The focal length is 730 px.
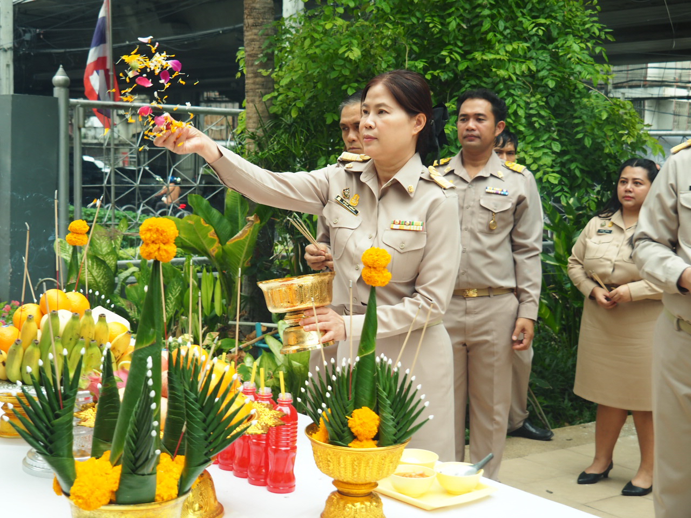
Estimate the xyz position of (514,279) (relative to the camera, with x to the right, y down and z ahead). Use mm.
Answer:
(798, 96, 3453)

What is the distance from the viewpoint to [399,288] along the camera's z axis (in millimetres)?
2176

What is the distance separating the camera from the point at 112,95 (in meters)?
6.02

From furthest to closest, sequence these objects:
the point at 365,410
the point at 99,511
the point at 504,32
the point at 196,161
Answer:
the point at 196,161, the point at 504,32, the point at 365,410, the point at 99,511

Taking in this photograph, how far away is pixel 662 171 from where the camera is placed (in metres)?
2.62

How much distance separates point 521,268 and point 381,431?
7.36 ft

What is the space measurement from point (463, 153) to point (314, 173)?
1405mm

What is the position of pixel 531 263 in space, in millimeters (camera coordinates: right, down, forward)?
(875, 19, 3436)

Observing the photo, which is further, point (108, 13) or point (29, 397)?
point (108, 13)

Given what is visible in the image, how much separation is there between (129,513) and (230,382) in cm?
44

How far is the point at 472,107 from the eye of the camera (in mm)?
3424

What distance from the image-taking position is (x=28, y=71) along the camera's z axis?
673 inches

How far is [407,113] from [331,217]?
1.33ft

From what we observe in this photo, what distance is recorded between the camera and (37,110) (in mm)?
4922

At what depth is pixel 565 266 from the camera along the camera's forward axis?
499cm

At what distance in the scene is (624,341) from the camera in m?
3.67

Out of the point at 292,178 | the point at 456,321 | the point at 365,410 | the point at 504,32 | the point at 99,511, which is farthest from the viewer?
the point at 504,32

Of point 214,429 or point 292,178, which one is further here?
point 292,178

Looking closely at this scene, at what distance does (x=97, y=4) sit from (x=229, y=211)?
9503 millimetres

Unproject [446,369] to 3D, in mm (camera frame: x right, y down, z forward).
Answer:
(314, 346, 2277)

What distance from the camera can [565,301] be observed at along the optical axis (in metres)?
5.32

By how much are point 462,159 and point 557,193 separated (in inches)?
65.0

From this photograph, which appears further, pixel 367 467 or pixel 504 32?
pixel 504 32
